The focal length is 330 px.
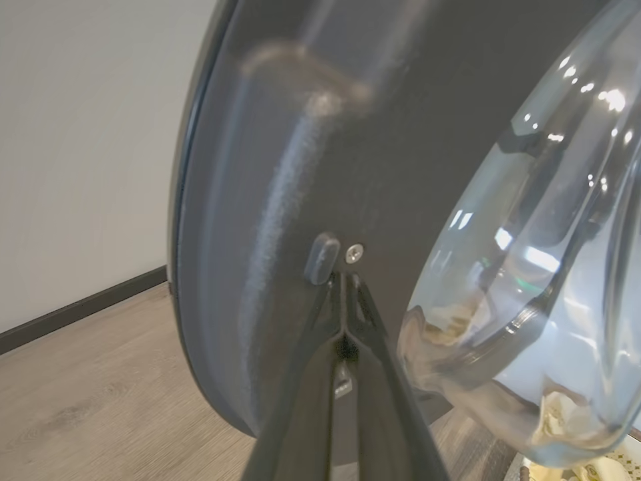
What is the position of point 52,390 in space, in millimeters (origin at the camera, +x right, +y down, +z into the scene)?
(-490, 275, 621)

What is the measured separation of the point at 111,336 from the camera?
0.722 m

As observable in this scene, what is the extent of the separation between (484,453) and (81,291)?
2.835ft

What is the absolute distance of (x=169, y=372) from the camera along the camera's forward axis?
658mm

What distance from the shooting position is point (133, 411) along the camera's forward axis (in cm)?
59.4

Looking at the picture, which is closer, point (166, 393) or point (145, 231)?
point (166, 393)

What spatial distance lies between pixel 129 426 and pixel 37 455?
13.6cm

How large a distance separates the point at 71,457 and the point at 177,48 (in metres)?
0.687

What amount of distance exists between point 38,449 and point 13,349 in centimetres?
25.6

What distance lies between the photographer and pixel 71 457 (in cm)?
53.0

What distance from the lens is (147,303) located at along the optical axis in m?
0.801

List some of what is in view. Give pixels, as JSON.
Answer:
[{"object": "door", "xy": [387, 134]}]

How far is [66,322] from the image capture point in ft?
2.428

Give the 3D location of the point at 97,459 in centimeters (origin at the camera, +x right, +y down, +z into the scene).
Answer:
(-35.0, 34.4, 52.9)

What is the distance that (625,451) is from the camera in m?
0.428

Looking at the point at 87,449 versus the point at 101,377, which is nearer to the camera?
the point at 87,449

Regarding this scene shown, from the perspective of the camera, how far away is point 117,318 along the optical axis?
76.1cm

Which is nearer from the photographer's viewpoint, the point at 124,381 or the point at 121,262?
the point at 124,381
